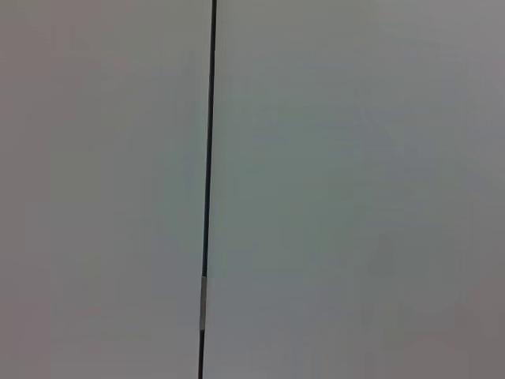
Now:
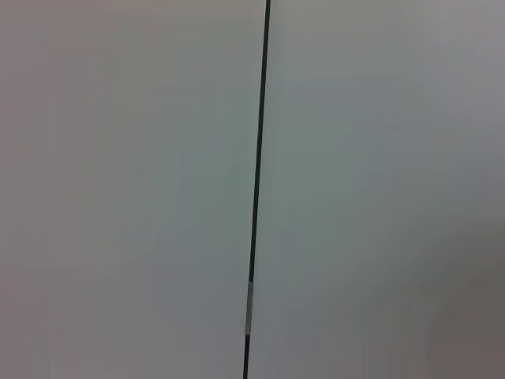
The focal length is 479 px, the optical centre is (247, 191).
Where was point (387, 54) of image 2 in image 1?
[337, 42]
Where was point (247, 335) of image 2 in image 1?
[202, 330]
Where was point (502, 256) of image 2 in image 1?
[453, 242]
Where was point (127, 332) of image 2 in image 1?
[77, 333]
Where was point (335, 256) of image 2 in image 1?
[290, 247]
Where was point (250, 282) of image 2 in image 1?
[204, 276]
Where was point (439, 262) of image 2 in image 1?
[392, 250]
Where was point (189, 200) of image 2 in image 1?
[139, 194]
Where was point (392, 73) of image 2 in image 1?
[343, 60]
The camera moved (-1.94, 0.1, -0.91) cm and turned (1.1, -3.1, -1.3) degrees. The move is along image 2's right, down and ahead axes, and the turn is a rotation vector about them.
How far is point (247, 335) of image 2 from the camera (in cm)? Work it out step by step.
In image 1: (202, 330)
Lens distortion: small
Corrected for the turn = (202, 330) rotated by (-1.1, 3.1, 1.3) degrees = (225, 339)
Shift in x = 225 − 247 = -22 px
Pixels from centre = 225 − 247 = -22 px
Depth = (focal length × move right − pixels from centre × move ahead) / shift = (479 × (-1.94) − (-22) × (-0.91)) / (-22) = (-929.26 − 20.02) / (-22) = -949.28 / (-22) = 43.1 cm
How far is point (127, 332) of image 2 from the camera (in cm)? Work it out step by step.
In image 1: (77, 333)
Lens distortion: small
Corrected for the turn = (77, 333) rotated by (-1.1, 3.1, 1.3) degrees = (102, 337)
Shift in x = 102 − 127 = -25 px
Pixels from centre = 102 − 247 = -145 px
Depth = (focal length × move right − pixels from centre × move ahead) / shift = (479 × (-1.94) − (-145) × (-0.91)) / (-25) = (-929.26 − 131.95) / (-25) = -1061.21 / (-25) = 42.4 cm
